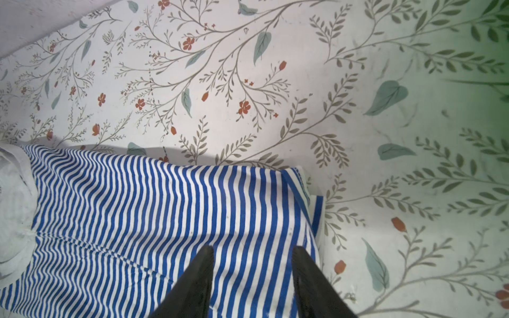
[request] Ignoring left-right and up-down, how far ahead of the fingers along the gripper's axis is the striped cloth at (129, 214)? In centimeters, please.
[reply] 8.7 cm
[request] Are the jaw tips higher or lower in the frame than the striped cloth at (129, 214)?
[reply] lower
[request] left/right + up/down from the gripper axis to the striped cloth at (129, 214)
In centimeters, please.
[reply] 13.8 cm left and 5.6 cm down
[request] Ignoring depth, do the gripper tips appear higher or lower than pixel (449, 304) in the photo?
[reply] higher
